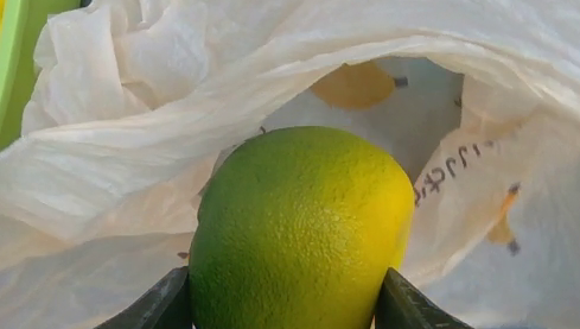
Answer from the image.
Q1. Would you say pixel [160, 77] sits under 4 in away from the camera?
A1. No

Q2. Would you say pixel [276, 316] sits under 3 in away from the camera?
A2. No

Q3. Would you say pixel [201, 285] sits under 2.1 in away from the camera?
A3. No

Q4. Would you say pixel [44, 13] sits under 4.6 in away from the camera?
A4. No

